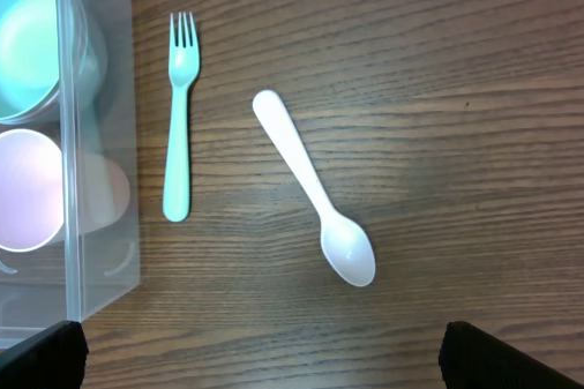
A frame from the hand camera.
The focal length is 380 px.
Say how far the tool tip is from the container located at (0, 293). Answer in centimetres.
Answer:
33.0 cm
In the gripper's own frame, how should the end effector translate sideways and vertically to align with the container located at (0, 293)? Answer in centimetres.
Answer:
22.9 cm left, 13.6 cm down
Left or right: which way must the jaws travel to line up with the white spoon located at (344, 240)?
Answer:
right
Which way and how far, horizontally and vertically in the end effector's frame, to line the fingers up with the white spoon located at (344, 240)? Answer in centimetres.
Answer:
6.1 cm right, 6.2 cm down
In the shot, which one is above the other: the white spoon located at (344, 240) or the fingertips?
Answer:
the white spoon located at (344, 240)
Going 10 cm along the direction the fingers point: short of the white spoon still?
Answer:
yep
